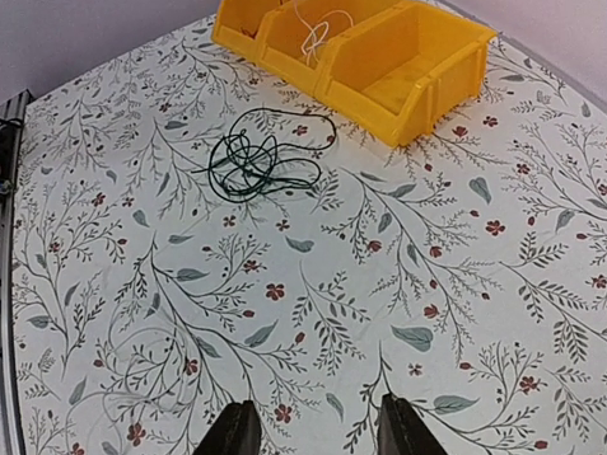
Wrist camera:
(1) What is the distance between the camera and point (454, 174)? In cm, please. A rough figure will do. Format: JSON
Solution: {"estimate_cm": 40}
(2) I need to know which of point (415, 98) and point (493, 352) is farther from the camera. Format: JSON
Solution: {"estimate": "point (415, 98)"}
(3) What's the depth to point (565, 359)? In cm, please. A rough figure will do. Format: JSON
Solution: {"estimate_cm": 28}
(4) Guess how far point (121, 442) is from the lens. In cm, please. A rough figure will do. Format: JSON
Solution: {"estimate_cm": 30}
